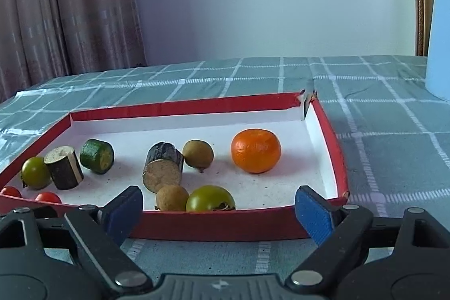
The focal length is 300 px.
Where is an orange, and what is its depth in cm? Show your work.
Pixel: (256, 151)
Opposite edges: (230, 151), (281, 151)
Size in pixels = 281 − 230 = 51 px
Actual size ≈ 4.5 cm
Distance = focal length × actual size / size in pixels = 300 × 4.5 / 51 = 26.5 cm
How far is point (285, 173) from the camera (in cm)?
26.1
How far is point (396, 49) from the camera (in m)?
0.917
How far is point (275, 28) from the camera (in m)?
1.115
